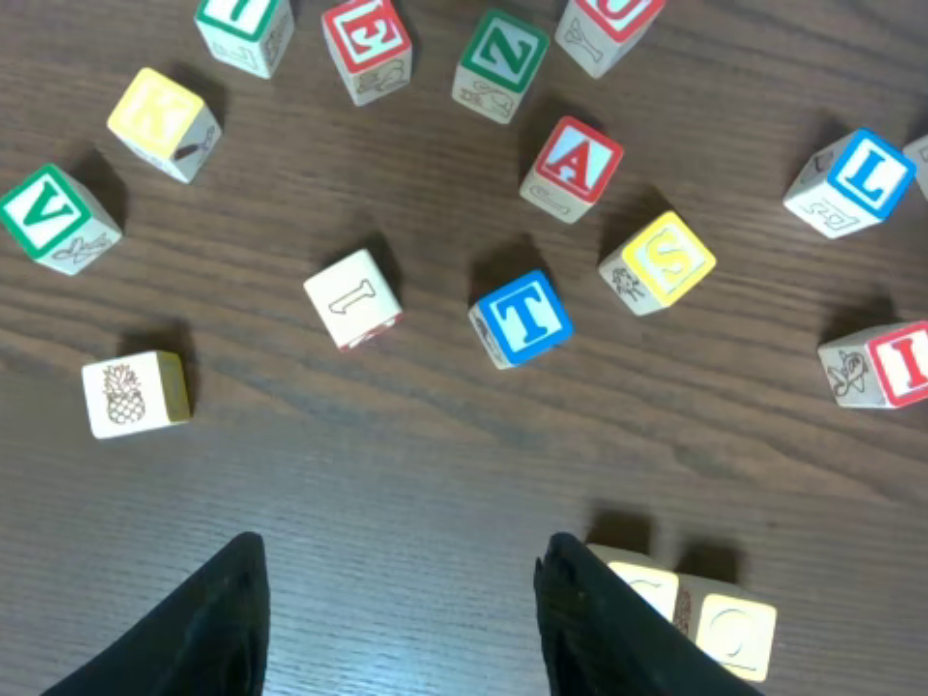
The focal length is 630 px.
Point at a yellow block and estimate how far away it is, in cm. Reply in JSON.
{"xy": [155, 113], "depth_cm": 25.6}
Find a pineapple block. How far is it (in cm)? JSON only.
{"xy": [134, 385], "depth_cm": 24.7}
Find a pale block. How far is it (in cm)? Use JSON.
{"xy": [348, 290], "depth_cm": 25.2}
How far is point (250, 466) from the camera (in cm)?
27.6
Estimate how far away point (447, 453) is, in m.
0.279
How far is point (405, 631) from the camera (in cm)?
27.2
